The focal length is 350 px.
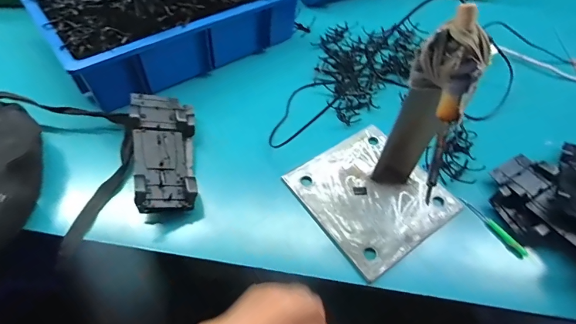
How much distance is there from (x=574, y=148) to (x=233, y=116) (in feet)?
1.960

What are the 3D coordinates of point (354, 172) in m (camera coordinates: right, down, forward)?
(0.104, 0.016, 0.551)

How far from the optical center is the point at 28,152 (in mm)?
472

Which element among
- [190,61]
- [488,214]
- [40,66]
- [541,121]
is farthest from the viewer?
[40,66]

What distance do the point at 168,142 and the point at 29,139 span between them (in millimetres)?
182

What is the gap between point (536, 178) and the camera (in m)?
0.532

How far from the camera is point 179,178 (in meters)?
0.498

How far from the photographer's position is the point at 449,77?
1.175 feet

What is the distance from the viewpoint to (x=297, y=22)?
2.545 feet

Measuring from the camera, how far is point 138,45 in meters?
0.544

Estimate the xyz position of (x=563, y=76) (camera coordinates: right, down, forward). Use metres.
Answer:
(0.565, -0.175, 0.720)

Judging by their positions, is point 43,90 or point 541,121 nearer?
point 541,121

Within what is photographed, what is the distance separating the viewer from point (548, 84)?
2.324 ft

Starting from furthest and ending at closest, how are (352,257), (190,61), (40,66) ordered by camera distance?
(40,66)
(190,61)
(352,257)

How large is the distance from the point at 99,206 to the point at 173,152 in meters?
0.126

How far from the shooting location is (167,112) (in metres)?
0.548

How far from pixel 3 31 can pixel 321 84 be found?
0.742m

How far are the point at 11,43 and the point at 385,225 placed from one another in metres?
0.928

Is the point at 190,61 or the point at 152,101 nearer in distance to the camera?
the point at 152,101

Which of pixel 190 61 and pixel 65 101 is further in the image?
pixel 65 101

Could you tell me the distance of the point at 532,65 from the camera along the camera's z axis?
73.2cm

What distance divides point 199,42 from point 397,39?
42.4 cm

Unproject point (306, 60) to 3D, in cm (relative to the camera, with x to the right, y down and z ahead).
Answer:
(3.6, -19.9, 69.1)
